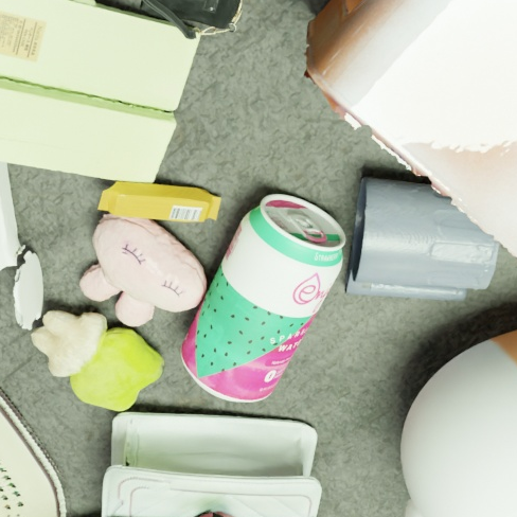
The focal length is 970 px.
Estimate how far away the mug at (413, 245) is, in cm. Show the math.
Endpoints: (351, 245), (498, 245)
Actual span: about 11.8 cm
Apparent span = 498 - 351 = 147 px
Distance from the camera = focal length * actual span / apparent span = 970 * 11.8 / 147 = 77.9 cm
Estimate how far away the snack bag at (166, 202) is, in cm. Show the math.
Endpoints: (100, 196), (220, 206)
Actual span: about 9.7 cm
Apparent span = sqrt((220 - 100)^2 + (206 - 196)^2) = 120 px
Distance from the camera = focal length * actual span / apparent span = 970 * 9.7 / 120 = 78.4 cm
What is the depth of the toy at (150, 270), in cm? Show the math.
Endpoints: (79, 282), (207, 282)
Actual span: about 10.9 cm
Apparent span = 207 - 79 = 128 px
Distance from the camera = focal length * actual span / apparent span = 970 * 10.9 / 128 = 82.6 cm
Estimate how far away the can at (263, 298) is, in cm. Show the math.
Endpoints: (317, 205), (211, 394)
Actual span: about 17.9 cm
Apparent span = sqrt((317 - 211)^2 + (394 - 205)^2) = 217 px
Distance from the camera = focal length * actual span / apparent span = 970 * 17.9 / 217 = 80.0 cm
